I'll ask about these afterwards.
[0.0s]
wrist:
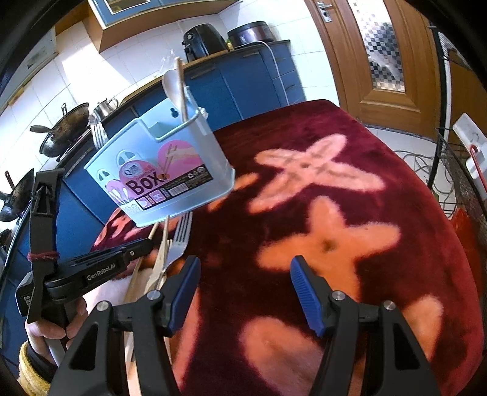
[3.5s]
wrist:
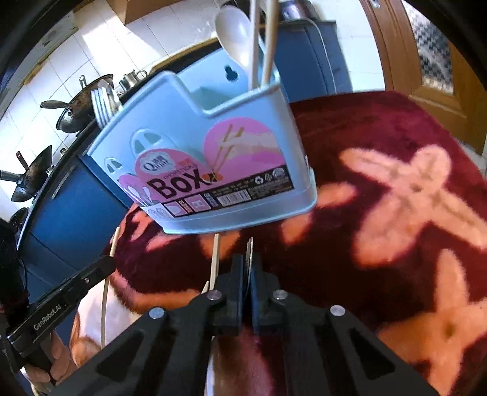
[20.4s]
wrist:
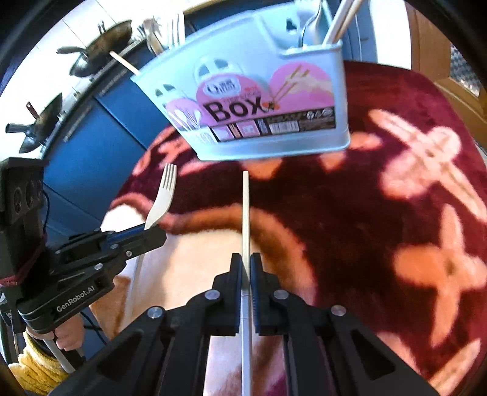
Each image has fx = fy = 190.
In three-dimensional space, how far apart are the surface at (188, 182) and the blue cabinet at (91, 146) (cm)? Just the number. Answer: 54.2
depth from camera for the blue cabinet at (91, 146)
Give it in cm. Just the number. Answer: 44.6
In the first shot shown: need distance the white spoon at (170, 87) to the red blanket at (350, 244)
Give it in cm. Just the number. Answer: 25.3
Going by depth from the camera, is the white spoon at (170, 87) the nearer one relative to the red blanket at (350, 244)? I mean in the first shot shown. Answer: No
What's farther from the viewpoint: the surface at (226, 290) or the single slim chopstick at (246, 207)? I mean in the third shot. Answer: single slim chopstick at (246, 207)
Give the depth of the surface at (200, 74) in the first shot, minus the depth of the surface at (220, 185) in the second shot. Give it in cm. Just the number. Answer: 53.4
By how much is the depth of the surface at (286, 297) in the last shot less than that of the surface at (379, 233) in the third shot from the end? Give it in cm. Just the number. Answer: 3.5
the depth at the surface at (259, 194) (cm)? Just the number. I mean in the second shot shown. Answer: 14.4
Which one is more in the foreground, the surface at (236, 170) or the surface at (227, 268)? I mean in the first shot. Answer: surface at (227, 268)
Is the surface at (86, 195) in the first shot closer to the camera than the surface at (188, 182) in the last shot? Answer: No
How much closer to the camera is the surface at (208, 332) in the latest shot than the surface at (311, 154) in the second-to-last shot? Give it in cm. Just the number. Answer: 13.0
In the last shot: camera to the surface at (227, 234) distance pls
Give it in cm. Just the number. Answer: 15.6
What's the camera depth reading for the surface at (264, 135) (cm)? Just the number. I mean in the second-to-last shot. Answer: 10.7
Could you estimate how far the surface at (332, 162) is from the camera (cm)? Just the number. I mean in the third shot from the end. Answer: 19.4
